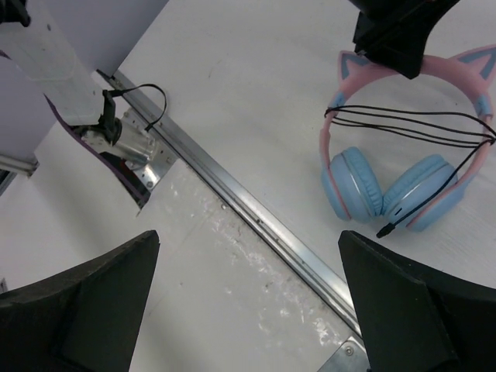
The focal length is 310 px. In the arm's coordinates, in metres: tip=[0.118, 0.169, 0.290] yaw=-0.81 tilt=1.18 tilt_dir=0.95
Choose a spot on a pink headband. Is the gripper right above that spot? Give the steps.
Pink headband: pixel (469, 70)
Spot straight below the gripper: (343, 263)
Offset right in the image ≈ 0.164 m
Offset up in the image ≈ 0.193 m
Image right, in the arm's axes = (cos(yaw), sin(yaw)) = (cos(-0.81), sin(-0.81)) = (0.689, -0.724)
Image up, in the arm's axes = (-sin(yaw), cos(yaw)) = (0.724, 0.689)
Move = offset right * image right + offset up * image up = 0.164 * (0.689, -0.724) + 0.193 * (0.724, 0.689) = (0.253, 0.014) m
Goal = tip + move = (0.118, 0.169) + (0.253, 0.014) = (0.371, 0.183) m
Length of the move = sqrt(0.253^2 + 0.014^2) = 0.253 m
Lined up (within 0.02 m)? 0.253 >= 0.02, so no
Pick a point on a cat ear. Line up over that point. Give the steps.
Cat ear: pixel (352, 62)
Spot straight below the gripper: (343, 263)
Offset right in the image ≈ 0.049 m
Offset up in the image ≈ 0.234 m
Image right, in the arm's axes = (cos(yaw), sin(yaw)) = (cos(-0.81), sin(-0.81)) = (0.689, -0.724)
Image up, in the arm's axes = (-sin(yaw), cos(yaw)) = (0.724, 0.689)
Move = offset right * image right + offset up * image up = 0.049 * (0.689, -0.724) + 0.234 * (0.724, 0.689) = (0.203, 0.126) m
Goal = tip + move = (0.118, 0.169) + (0.203, 0.126) = (0.321, 0.295) m
Length of the move = sqrt(0.203^2 + 0.126^2) = 0.239 m
Lined up to begin with (within 0.02 m)? 0.239 >= 0.02, so no
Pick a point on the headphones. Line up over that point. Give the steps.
Headphones: pixel (429, 189)
Spot straight below the gripper: (343, 263)
Offset right in the image ≈ 0.105 m
Offset up in the image ≈ 0.062 m
Image right, in the arm's axes = (cos(yaw), sin(yaw)) = (cos(-0.81), sin(-0.81)) = (0.689, -0.724)
Image up, in the arm's axes = (-sin(yaw), cos(yaw)) = (0.724, 0.689)
Move = offset right * image right + offset up * image up = 0.105 * (0.689, -0.724) + 0.062 * (0.724, 0.689) = (0.117, -0.033) m
Goal = tip + move = (0.118, 0.169) + (0.117, -0.033) = (0.235, 0.136) m
Length of the move = sqrt(0.117^2 + (-0.033)^2) = 0.122 m
Lined up to begin with (within 0.02 m)? 0.122 >= 0.02, so no
